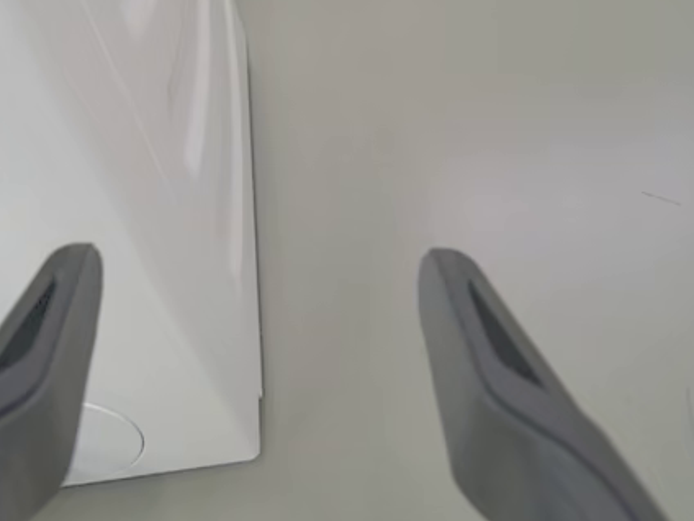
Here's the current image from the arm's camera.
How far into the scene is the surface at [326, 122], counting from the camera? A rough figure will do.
66cm
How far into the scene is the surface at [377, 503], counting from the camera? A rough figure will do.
47cm
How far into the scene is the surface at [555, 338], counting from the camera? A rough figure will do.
51cm
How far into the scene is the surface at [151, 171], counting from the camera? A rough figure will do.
33cm
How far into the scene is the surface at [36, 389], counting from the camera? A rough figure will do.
8cm
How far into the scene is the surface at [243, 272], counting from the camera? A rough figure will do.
50cm
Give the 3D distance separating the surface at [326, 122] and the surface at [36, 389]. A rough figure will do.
59cm
